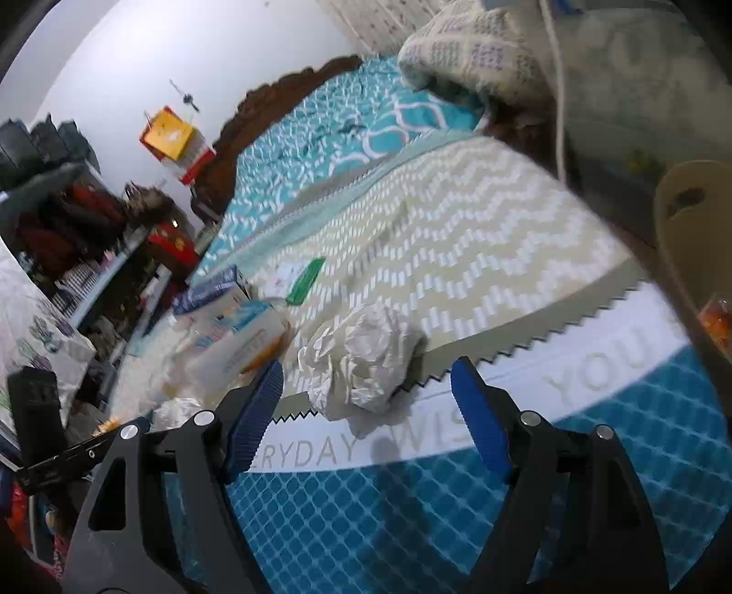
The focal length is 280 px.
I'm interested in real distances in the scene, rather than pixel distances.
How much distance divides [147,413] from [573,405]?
49.7 cm

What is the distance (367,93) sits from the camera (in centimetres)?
120.9

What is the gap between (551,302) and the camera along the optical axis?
0.129 metres

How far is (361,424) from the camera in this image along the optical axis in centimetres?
15.2

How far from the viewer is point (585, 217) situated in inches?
5.66

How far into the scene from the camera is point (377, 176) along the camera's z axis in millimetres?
390

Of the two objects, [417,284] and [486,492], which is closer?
[486,492]

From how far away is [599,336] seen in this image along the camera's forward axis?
0.099 metres

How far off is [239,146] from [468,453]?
2.293 m

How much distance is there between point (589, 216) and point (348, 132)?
3.209 ft

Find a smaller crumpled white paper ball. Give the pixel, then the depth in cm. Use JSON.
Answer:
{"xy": [366, 347], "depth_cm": 14.7}

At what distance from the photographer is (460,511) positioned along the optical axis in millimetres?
91

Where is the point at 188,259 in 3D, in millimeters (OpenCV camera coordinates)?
(-1297, -260, 1776)

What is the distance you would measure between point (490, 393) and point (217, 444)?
3.43 inches

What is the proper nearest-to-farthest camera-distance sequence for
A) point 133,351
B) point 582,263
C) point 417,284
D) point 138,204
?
point 582,263 < point 417,284 < point 133,351 < point 138,204

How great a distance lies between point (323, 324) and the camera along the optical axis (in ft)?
0.777

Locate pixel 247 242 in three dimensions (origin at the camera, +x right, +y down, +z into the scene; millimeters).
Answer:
(-235, -105, 525)

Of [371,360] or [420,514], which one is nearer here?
[420,514]
